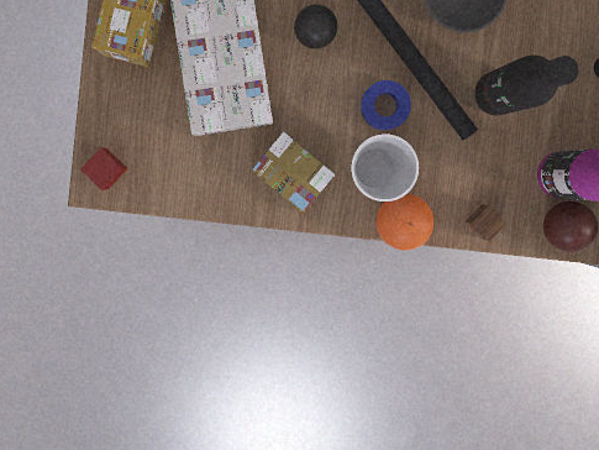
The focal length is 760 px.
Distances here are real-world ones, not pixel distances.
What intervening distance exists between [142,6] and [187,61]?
0.280 feet

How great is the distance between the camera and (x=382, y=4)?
3.252ft

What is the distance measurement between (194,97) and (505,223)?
0.437 m

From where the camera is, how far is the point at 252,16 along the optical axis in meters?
0.950

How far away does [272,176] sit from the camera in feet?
3.269

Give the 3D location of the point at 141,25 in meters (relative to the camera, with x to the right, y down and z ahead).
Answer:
(-0.196, -0.247, 0.926)

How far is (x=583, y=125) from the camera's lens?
1.036 meters

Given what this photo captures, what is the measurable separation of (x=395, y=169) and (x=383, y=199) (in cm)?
9.4

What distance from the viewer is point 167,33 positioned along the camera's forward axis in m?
1.004

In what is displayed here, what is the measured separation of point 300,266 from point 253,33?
2.585 feet

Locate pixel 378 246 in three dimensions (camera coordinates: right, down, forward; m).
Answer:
(0.172, 0.047, 1.668)

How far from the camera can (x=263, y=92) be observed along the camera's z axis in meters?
0.958

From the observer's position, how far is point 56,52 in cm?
160.9

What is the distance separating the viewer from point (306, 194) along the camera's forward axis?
1.000m

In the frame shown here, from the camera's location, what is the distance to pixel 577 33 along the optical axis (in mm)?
1027

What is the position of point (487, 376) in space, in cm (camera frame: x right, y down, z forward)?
(41.2, 33.2, 169.9)
